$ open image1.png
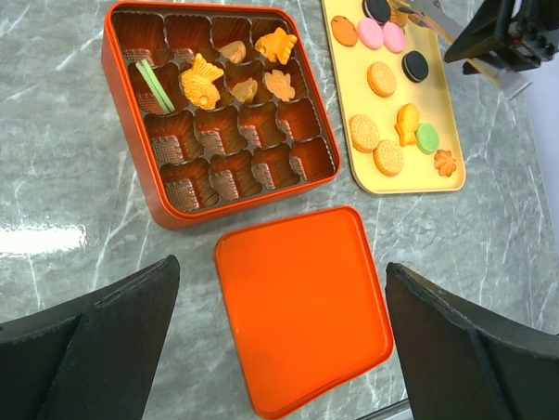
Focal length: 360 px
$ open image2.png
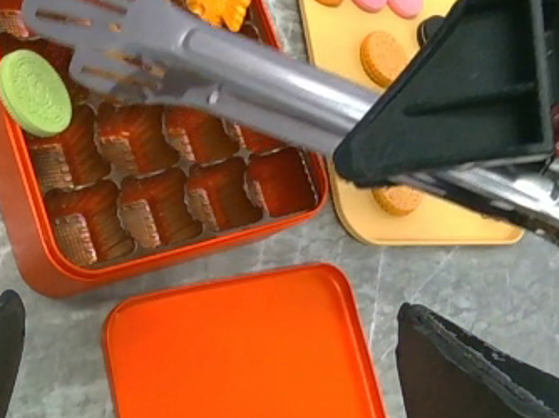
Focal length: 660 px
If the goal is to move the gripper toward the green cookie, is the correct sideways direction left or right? Left.
